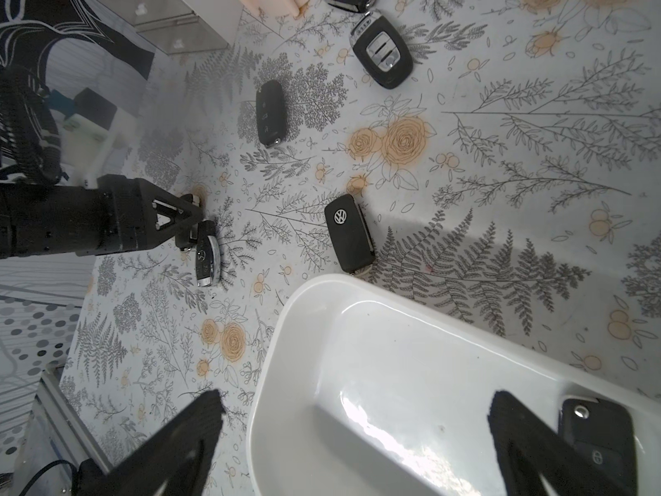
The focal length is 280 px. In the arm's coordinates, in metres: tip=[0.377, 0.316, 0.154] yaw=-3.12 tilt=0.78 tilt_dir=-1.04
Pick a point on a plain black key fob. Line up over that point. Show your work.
Plain black key fob: pixel (349, 233)
Spot straight below the gripper: (431, 353)
Gap right in the picture ≈ -0.063 m
Gap up in the picture ≈ 0.091 m
Picture right, in the arm's axes = (cos(yaw), sin(yaw)) = (cos(-3.12), sin(-3.12)) = (-1.000, -0.022)
Picture up, in the arm's axes = (-sin(yaw), cos(yaw)) = (0.022, -1.000)
Move = gap right · picture right + gap up · picture up = -0.063 · (-1.000, -0.022) + 0.091 · (0.022, -1.000) = (0.065, -0.090) m
Goal = tip + move = (0.377, 0.316) + (0.065, -0.090) = (0.442, 0.226) m
Distance to move = √(0.065² + (-0.090)²) = 0.111 m
Lined up before the move (within 0.02 m)? 0.111 ≥ 0.02, so no
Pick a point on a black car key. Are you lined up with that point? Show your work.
Black car key: pixel (382, 52)
Spot straight below the gripper: (431, 353)
Gap right in the picture ≈ -0.029 m
Gap up in the picture ≈ 0.244 m
Picture right, in the arm's axes = (cos(yaw), sin(yaw)) = (cos(-3.12), sin(-3.12)) = (-1.000, -0.022)
Picture up, in the arm's axes = (-sin(yaw), cos(yaw)) = (0.022, -1.000)
Move = gap right · picture right + gap up · picture up = -0.029 · (-1.000, -0.022) + 0.244 · (0.022, -1.000) = (0.034, -0.243) m
Goal = tip + move = (0.377, 0.316) + (0.034, -0.243) = (0.411, 0.073) m
Distance to move = √(0.034² + (-0.243)²) = 0.245 m
Lined up (within 0.02 m)? 0.245 ≥ 0.02, so no
